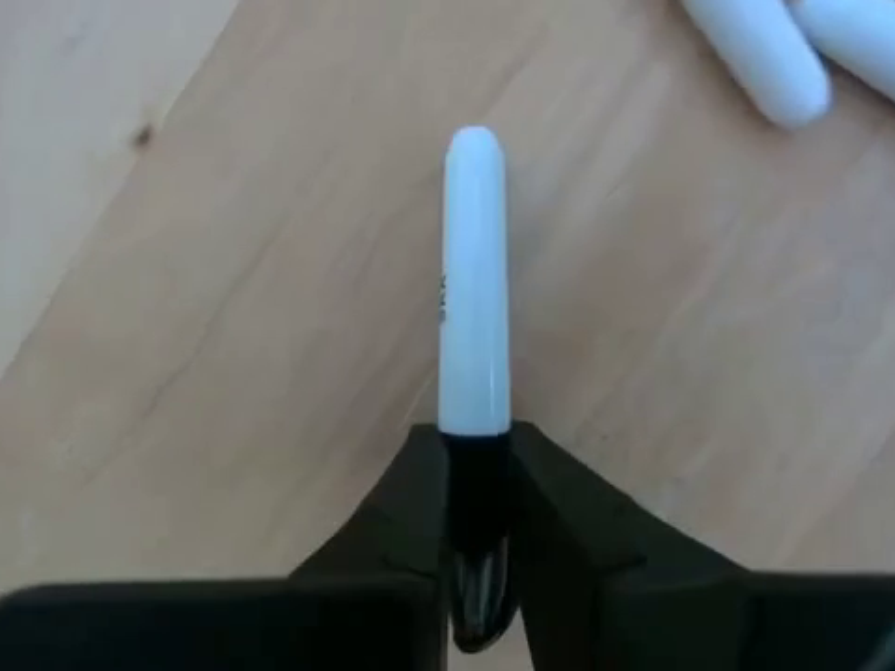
Measured end to end, the white barrel near (472, 356) is approximately 4 centimeters.
